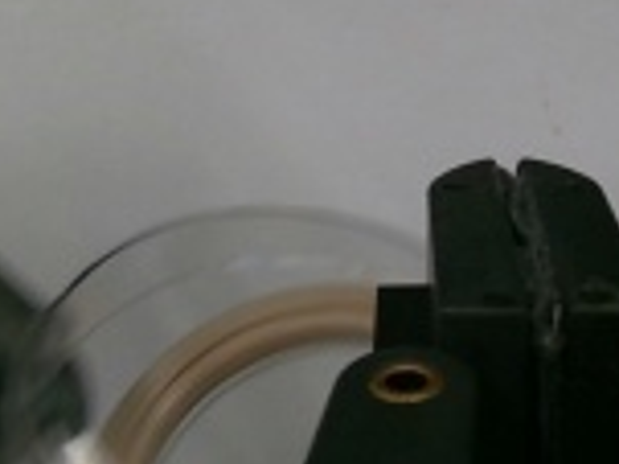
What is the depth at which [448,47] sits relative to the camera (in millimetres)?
346

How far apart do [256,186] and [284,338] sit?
0.494 ft

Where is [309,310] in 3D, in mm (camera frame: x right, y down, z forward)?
(1, 15, 172)

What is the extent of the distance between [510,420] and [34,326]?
0.105 m

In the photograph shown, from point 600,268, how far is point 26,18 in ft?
1.205

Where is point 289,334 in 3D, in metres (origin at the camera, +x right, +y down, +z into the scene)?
(-0.003, 0.019, 0.172)

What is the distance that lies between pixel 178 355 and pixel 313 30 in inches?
8.84

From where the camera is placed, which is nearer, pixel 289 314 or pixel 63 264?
pixel 289 314

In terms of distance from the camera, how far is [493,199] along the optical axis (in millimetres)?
100

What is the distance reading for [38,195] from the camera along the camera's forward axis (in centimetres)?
33.2

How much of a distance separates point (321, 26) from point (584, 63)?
109 mm

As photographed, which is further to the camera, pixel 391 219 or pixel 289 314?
pixel 391 219

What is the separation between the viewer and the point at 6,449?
0.145 meters

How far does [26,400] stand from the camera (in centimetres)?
15.3

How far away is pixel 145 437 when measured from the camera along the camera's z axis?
0.531ft

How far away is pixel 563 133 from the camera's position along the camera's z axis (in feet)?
1.009

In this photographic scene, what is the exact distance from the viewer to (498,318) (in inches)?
3.03

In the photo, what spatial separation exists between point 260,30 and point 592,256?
30.7cm

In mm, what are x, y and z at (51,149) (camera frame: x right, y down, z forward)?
(-94, -31, 345)

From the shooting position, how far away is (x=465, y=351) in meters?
0.078
